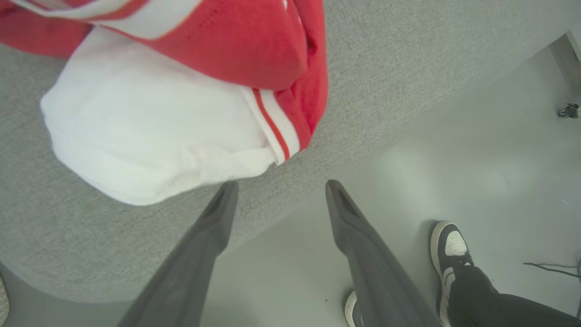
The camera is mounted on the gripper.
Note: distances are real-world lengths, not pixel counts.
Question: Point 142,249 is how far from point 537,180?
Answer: 1.108 m

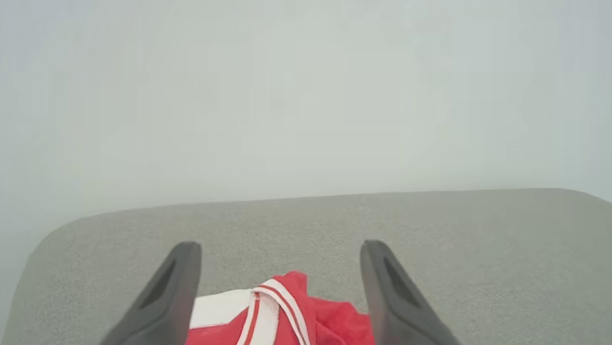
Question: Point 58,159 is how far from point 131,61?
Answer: 0.161 m

